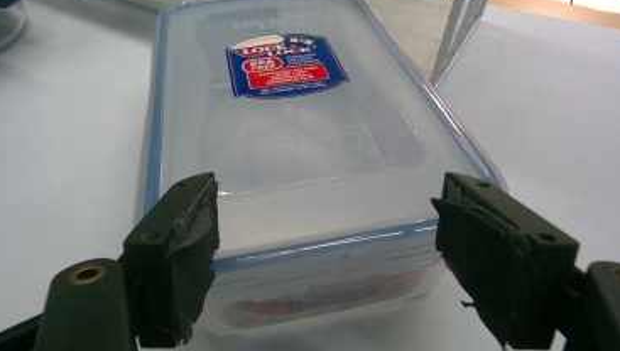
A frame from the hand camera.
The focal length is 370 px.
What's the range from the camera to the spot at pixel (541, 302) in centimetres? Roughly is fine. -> 7
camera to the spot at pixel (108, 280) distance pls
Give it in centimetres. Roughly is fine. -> 6
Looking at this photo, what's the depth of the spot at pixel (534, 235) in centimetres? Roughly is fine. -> 7
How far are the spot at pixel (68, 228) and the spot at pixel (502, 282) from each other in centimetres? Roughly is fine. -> 21
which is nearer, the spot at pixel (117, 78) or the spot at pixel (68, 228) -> spot at pixel (68, 228)
